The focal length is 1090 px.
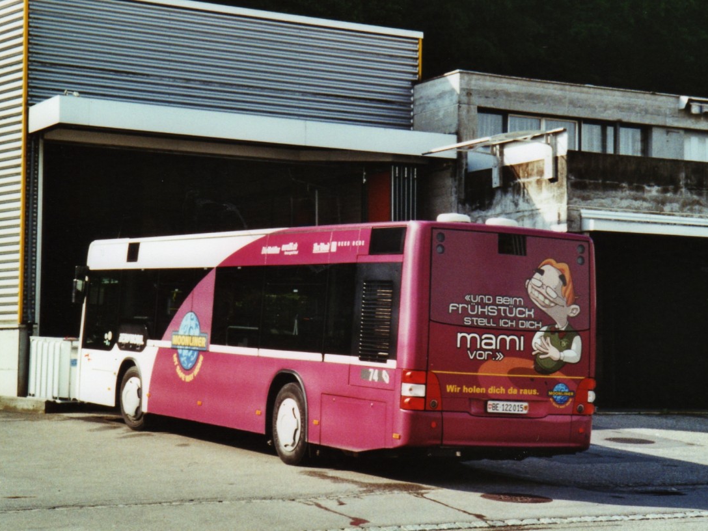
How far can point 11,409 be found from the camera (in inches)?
774

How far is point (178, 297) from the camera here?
591 inches

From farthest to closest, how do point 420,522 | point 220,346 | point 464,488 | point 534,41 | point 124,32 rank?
1. point 534,41
2. point 124,32
3. point 220,346
4. point 464,488
5. point 420,522

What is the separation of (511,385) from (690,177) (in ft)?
37.8

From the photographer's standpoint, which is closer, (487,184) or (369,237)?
(369,237)

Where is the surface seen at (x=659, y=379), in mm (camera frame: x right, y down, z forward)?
(6047, 2248, 21641)

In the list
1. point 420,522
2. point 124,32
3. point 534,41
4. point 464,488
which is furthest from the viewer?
point 534,41

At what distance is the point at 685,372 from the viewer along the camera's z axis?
21912mm

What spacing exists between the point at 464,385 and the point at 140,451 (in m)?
4.57

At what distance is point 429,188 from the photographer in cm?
2425

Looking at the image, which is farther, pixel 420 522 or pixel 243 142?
pixel 243 142

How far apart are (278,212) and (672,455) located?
1169cm

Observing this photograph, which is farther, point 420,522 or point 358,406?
point 358,406

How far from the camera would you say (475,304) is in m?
11.2

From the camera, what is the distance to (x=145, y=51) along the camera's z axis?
72.8ft

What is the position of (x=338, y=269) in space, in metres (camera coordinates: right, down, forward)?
(-0.17, 0.05, 11.94)

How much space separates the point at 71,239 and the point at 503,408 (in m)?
14.9

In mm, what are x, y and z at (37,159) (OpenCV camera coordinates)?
(-6081, -2031, 20907)

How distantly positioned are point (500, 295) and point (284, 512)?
3.48 meters

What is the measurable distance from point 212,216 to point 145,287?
8403mm

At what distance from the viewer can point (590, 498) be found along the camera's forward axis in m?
10.7

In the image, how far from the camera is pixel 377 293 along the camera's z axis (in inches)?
446

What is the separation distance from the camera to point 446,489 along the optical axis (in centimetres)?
1098
